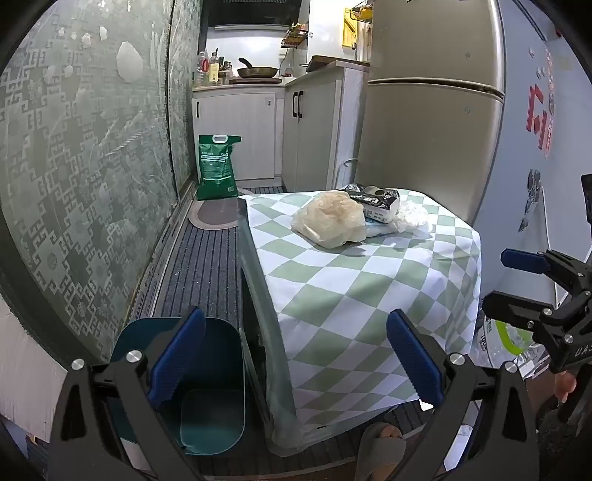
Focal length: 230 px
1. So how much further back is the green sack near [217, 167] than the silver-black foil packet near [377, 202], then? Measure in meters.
Around 1.06 m, I think.
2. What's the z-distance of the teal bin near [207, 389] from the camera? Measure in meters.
0.45 m, roughly.
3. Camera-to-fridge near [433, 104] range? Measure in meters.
0.29 m.
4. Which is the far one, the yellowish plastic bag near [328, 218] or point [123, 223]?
That would be point [123, 223].
